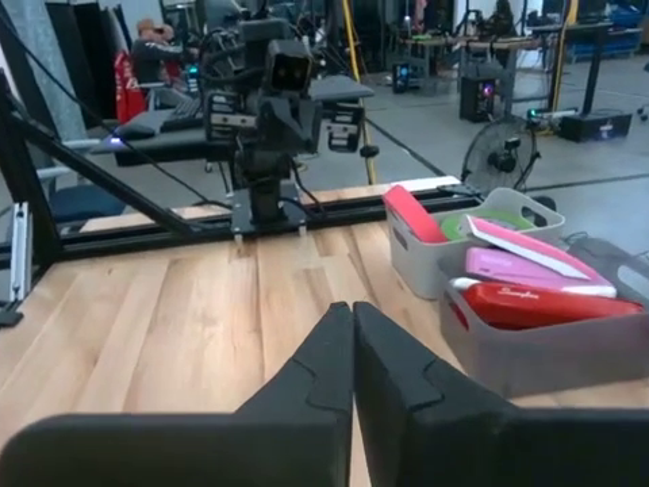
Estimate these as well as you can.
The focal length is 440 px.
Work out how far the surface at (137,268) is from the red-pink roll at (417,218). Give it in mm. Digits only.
432
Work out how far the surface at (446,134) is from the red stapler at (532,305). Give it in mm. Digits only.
4547
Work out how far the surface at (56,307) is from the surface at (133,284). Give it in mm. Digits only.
101
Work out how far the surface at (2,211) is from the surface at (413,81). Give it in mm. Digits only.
5210
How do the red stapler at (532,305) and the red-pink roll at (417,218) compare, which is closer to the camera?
red stapler
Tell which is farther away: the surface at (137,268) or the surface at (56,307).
surface at (137,268)
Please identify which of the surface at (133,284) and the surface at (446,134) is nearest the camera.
surface at (133,284)
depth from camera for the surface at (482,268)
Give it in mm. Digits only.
463
